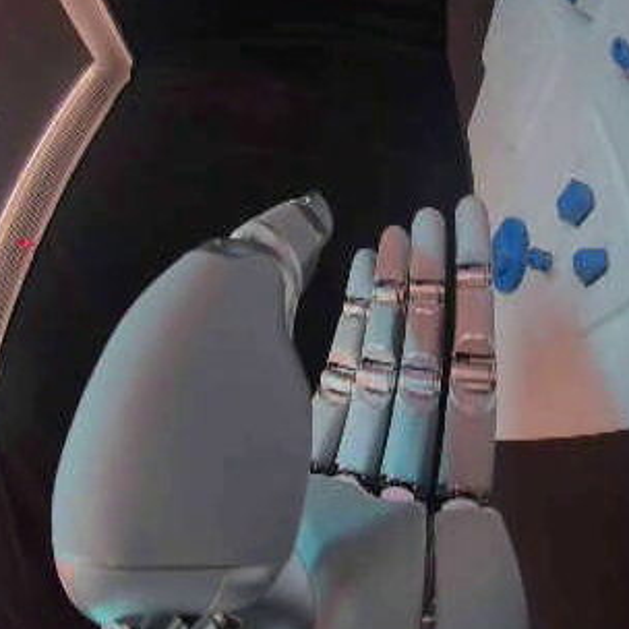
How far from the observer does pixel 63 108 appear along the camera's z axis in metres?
0.982

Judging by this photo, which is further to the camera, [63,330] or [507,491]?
[63,330]

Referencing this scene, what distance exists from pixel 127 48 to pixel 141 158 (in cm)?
101.3

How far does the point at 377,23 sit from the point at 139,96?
4.083 ft

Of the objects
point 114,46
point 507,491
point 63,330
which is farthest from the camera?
point 114,46

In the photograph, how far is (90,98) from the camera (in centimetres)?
110.7

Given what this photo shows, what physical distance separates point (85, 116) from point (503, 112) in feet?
6.191

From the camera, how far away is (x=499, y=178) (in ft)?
0.911

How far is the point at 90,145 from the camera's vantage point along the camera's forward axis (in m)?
1.133

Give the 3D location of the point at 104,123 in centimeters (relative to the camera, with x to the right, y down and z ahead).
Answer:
(-117.9, -89.4, 116.8)

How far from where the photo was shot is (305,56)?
0.974m

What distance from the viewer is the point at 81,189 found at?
1031 mm

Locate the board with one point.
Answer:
(605,332)

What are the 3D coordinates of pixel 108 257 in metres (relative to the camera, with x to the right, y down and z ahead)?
(-0.775, -0.174, 0.869)

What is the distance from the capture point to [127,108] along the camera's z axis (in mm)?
1149

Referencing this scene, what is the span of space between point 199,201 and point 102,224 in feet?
1.653

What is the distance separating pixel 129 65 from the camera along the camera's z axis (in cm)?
127.6

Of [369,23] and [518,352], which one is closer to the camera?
[518,352]
